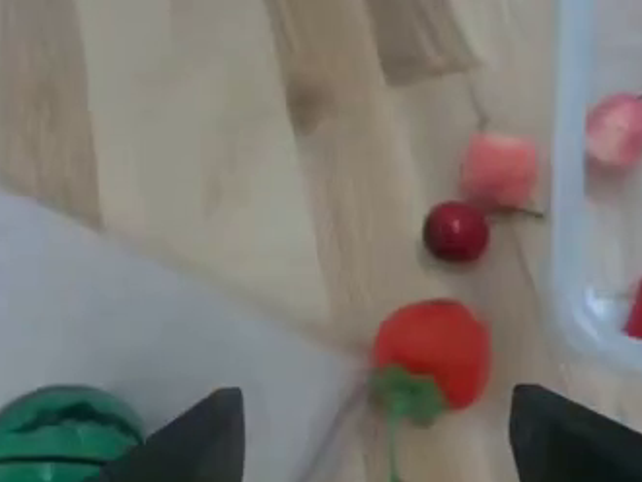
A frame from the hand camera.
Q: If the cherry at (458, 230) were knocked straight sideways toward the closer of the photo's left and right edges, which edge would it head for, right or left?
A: right
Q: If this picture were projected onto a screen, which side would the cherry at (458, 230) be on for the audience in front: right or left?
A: right
